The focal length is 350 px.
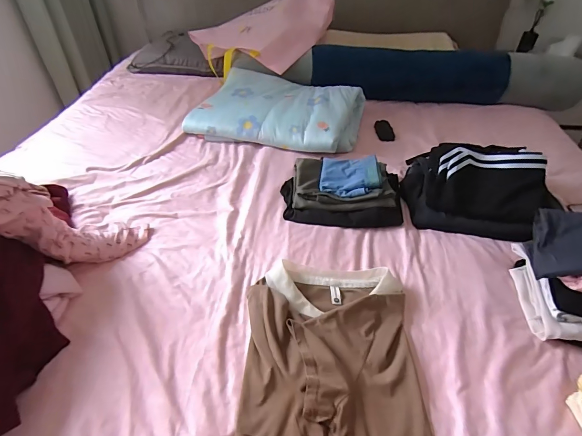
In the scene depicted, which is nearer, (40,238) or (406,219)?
(40,238)

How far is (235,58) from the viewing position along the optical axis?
1299 millimetres

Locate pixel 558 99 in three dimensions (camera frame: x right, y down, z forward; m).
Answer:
(0.973, -0.432, 1.277)

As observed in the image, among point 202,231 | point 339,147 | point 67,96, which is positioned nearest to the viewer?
point 202,231

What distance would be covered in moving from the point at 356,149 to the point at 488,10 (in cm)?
124.3

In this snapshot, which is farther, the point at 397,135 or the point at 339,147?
the point at 397,135

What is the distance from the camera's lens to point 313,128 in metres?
1.009

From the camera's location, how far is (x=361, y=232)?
800mm

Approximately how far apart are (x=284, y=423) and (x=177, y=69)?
1.493 metres

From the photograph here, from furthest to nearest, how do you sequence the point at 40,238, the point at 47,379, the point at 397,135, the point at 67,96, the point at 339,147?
the point at 67,96 > the point at 397,135 > the point at 339,147 > the point at 40,238 > the point at 47,379

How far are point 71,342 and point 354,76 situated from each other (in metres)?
1.249

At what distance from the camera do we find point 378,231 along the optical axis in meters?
0.806

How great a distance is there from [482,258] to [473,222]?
0.293ft

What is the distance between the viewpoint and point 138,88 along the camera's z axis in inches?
56.15

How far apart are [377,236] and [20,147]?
114.2cm

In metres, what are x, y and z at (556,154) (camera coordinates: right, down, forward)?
(0.802, -0.191, 1.057)

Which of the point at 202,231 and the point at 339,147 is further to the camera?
the point at 339,147

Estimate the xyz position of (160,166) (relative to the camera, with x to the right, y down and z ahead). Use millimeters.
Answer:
(-377, -149, 1002)

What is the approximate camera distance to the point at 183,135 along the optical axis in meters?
1.154

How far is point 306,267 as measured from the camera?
0.682 metres

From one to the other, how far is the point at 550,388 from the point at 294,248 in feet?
1.588

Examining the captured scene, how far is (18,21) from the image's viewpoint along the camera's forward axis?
4.931ft

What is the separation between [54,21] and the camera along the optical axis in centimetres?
158.5
